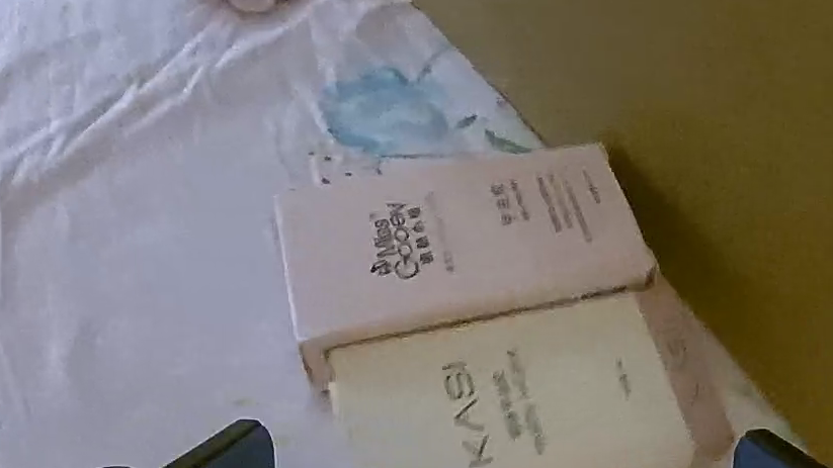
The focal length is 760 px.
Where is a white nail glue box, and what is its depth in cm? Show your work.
Location: (432, 243)
Edges: (289, 296), (620, 189)
Span in pixels = sqrt((620 - 289)**2 + (296 - 189)**2) = 348 px
Real span ~ 7.8 cm
Distance = focal length * real span / span in pixels = 760 * 7.8 / 348 = 17.0 cm
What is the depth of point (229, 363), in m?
0.170
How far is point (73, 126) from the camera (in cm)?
20.4
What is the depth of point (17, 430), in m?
0.153
